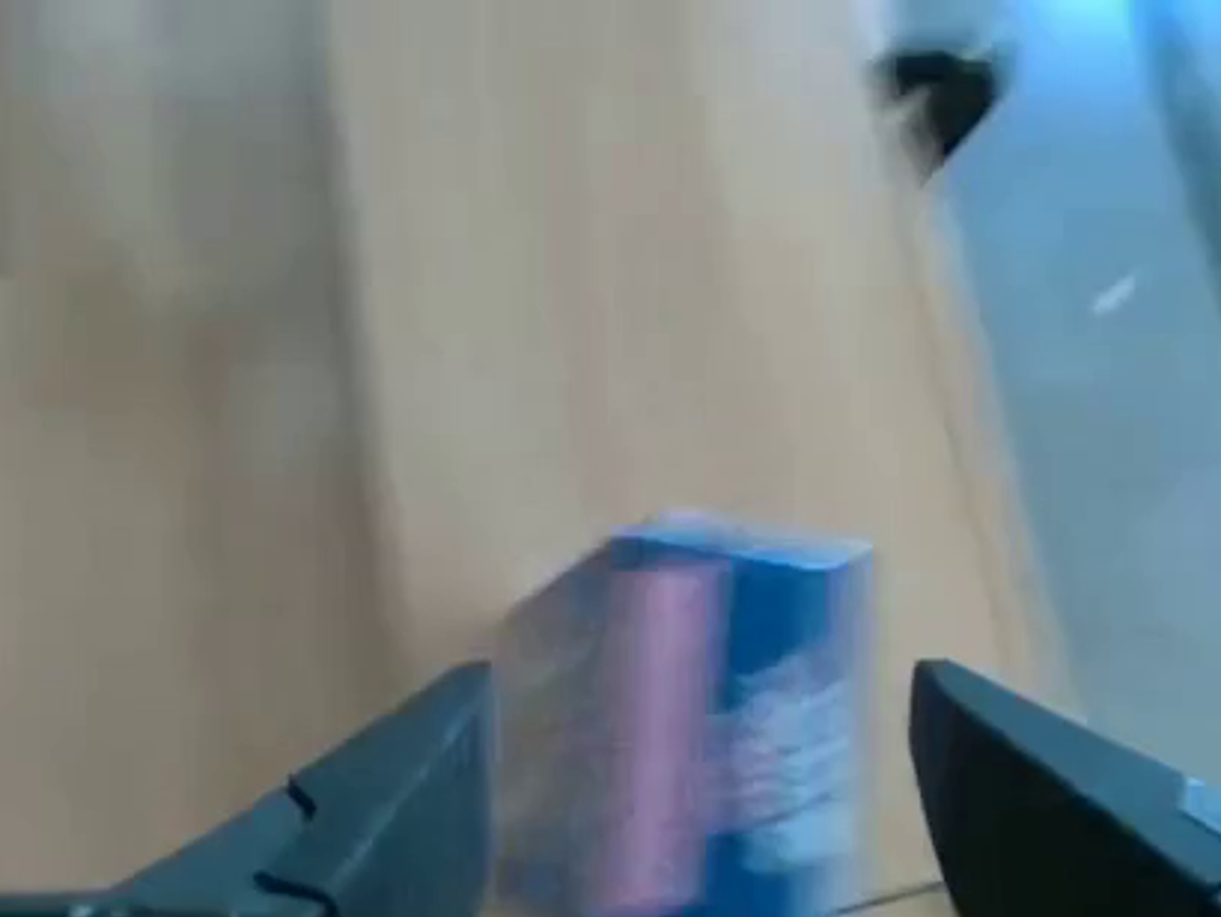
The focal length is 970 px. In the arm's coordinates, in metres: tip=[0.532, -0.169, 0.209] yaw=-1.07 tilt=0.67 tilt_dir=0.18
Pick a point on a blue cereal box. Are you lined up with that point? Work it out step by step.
Blue cereal box: at (686, 650)
Where the gripper would land, going straight down: (622, 729)
Gap right in the picture ≈ 0.010 m
Gap up in the picture ≈ 0.013 m
Picture right, in the arm's axes = (cos(yaw), sin(yaw)) = (cos(-1.07), sin(-1.07)) = (0.480, -0.877)
Picture up, in the arm's axes = (-sin(yaw), cos(yaw)) = (0.877, 0.480)
Move = gap right · picture right + gap up · picture up = 0.010 · (0.480, -0.877) + 0.013 · (0.877, 0.480) = (0.016, -0.003) m
Target = tip + move = (0.532, -0.169) + (0.016, -0.003) = (0.548, -0.172) m
Distance to move = √(0.016² + (-0.003)²) = 0.016 m
Lined up (within 0.02 m)? 0.016 < 0.02, so yes
